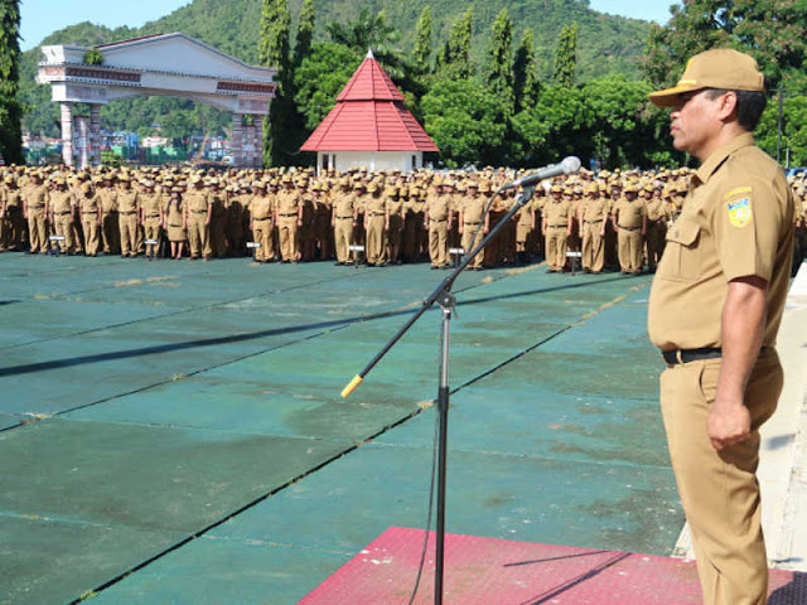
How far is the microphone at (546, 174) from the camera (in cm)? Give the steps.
Edge pixels: (504, 186), (580, 162)
Actual size across the view ~ 26.1 cm
Size in the image = sqrt((580 - 504)**2 + (186 - 162)**2) = 80 px
Focal length ~ 1090 px
Depth = focal length * actual size / size in the image = 1090 * 26.1 / 80 = 355.6 cm
